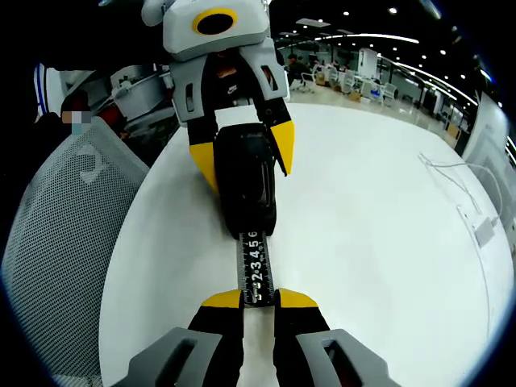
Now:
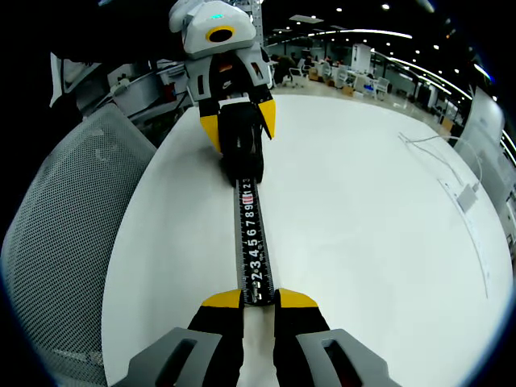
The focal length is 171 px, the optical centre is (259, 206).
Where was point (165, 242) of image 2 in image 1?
[157, 300]
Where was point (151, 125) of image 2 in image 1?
[155, 128]
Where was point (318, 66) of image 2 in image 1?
[324, 71]
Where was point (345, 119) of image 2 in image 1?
[363, 138]
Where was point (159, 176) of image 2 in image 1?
[149, 208]
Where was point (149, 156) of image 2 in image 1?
[141, 178]
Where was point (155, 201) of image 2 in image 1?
[144, 244]
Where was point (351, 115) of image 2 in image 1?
[368, 132]
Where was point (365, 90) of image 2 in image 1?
[372, 96]
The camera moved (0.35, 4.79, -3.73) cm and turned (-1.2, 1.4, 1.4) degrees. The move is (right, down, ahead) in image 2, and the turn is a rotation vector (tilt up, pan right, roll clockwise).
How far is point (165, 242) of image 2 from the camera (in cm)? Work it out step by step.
Same point in image 1: (157, 300)
Lens distortion: too large to triangulate
Depth by eye ~ 15.4 cm
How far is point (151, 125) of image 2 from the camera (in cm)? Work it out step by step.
Same point in image 1: (155, 128)
Lens distortion: too large to triangulate
Depth by eye ~ 115.7 cm
